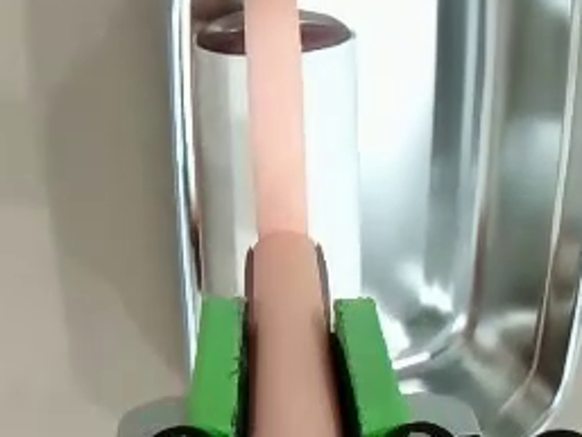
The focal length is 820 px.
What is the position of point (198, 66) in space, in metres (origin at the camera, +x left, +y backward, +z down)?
(0.021, -0.184, -0.034)

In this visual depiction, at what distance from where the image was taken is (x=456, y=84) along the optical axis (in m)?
0.264

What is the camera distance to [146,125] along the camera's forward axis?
0.764 ft

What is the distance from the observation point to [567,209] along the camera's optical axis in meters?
0.247

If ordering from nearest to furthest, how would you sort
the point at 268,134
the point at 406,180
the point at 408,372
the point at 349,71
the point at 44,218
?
the point at 268,134 → the point at 349,71 → the point at 44,218 → the point at 406,180 → the point at 408,372

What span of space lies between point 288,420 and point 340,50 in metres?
0.098

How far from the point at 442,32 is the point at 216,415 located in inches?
6.71

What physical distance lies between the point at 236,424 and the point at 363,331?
0.030 meters

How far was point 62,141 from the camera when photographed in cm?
22.5

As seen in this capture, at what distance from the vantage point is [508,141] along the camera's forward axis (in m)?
0.264

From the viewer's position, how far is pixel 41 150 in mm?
224

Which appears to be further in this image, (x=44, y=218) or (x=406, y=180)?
(x=406, y=180)

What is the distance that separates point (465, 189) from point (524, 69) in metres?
0.050

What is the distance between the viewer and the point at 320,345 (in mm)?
144

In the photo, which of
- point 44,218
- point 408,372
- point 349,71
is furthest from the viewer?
point 408,372

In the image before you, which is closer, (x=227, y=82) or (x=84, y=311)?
(x=227, y=82)

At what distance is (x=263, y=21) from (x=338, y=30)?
41 mm

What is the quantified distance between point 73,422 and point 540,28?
19.6 centimetres

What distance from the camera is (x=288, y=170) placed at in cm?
16.6

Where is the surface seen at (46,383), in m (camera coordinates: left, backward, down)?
(0.078, -0.254, 0.054)

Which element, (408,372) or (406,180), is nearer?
(406,180)

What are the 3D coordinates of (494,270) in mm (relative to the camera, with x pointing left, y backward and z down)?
(-72, -286, 19)

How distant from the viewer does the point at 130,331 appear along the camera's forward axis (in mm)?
257
